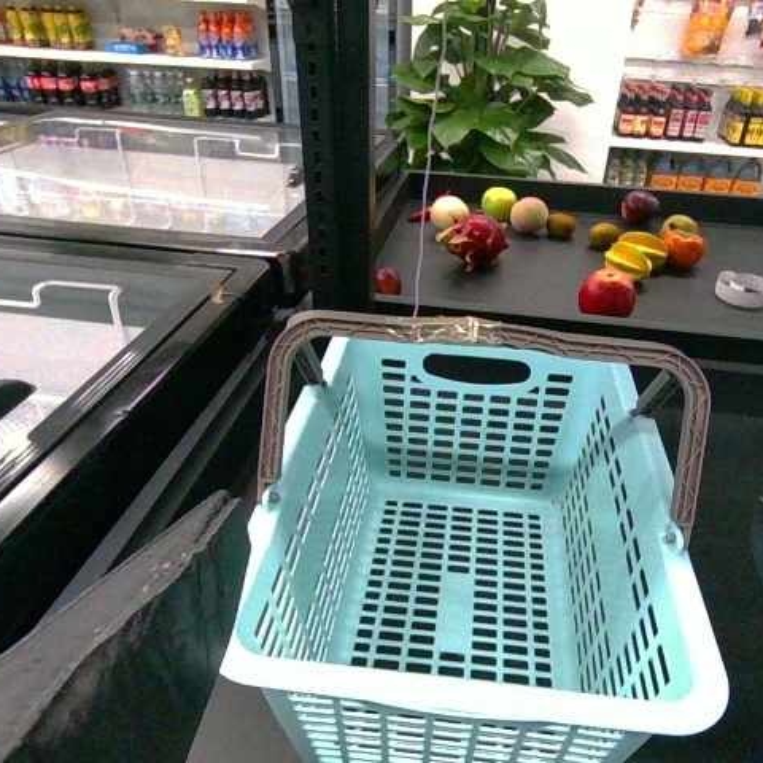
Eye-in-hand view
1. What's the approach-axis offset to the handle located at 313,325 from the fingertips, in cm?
30.3 centimeters
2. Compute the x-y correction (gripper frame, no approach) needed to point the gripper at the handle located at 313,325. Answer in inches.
Left 3.5 inches, then down 4.1 inches
